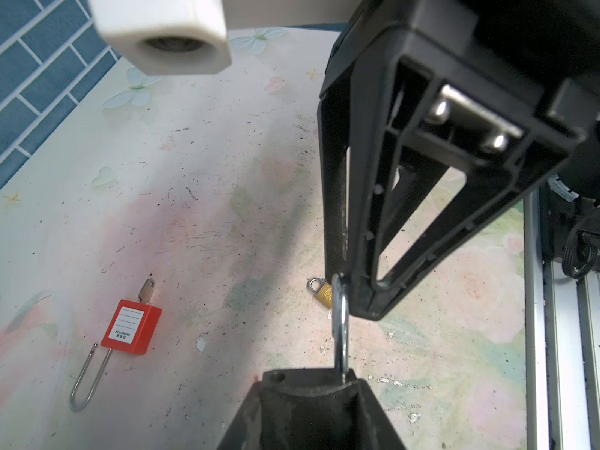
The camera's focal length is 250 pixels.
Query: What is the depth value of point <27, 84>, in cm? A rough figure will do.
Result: Around 44 cm.
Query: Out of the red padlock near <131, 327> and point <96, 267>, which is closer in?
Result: The red padlock near <131, 327> is nearer.
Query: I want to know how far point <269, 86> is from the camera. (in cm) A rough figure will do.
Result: It's roughly 44 cm from the lens.
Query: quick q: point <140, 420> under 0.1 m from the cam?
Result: no
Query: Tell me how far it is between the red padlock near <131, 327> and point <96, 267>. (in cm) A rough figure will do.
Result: The distance is about 11 cm.
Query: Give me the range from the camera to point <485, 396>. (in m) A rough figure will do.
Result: Roughly 0.21 m from the viewpoint.
